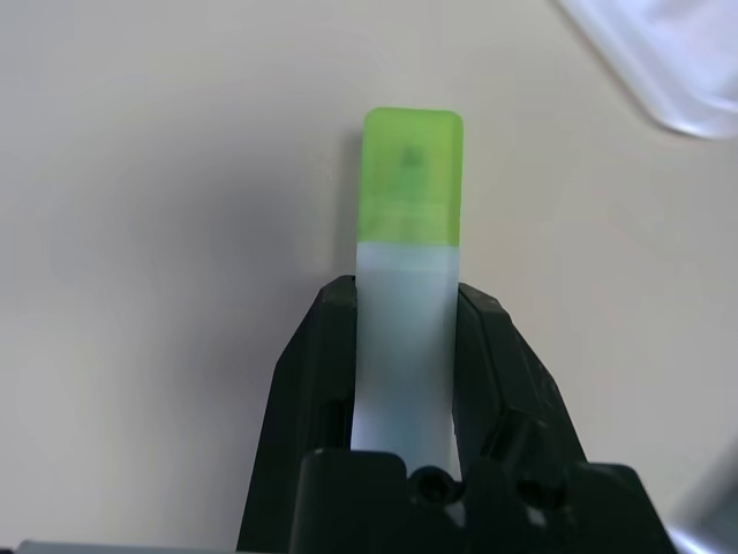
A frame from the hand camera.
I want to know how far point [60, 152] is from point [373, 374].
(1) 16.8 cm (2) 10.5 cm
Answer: 2
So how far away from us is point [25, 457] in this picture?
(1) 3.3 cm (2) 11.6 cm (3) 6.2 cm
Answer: 2
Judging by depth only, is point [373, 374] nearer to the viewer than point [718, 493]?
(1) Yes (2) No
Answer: 1
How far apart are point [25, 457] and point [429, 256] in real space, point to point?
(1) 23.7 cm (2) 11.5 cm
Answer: 2
